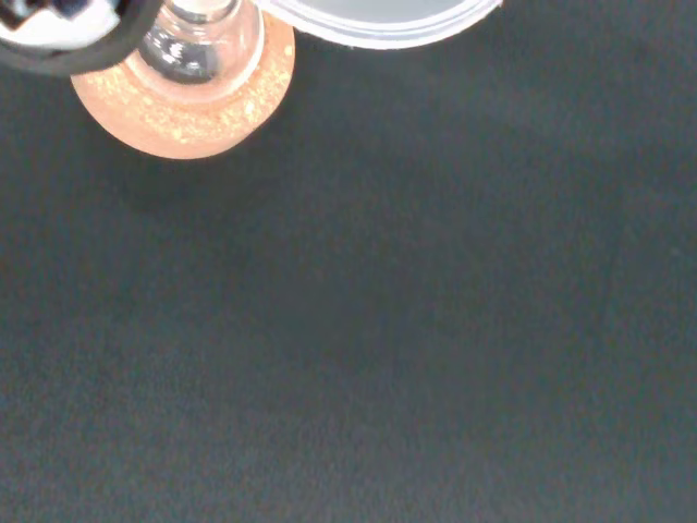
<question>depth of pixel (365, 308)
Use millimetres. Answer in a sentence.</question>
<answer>Seen from the camera, pixel (365, 308) lies at a depth of 290 mm.</answer>
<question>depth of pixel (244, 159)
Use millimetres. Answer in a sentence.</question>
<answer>Seen from the camera, pixel (244, 159) lies at a depth of 271 mm.</answer>
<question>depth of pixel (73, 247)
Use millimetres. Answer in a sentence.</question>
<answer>Seen from the camera, pixel (73, 247) lies at a depth of 244 mm.</answer>
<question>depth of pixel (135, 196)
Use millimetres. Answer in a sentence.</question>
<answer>Seen from the camera, pixel (135, 196) lies at a depth of 254 mm.</answer>
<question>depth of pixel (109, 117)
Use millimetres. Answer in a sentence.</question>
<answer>Seen from the camera, pixel (109, 117) lies at a depth of 234 mm.</answer>
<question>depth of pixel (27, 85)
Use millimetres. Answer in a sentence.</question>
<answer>Seen from the camera, pixel (27, 85) lies at a depth of 241 mm.</answer>
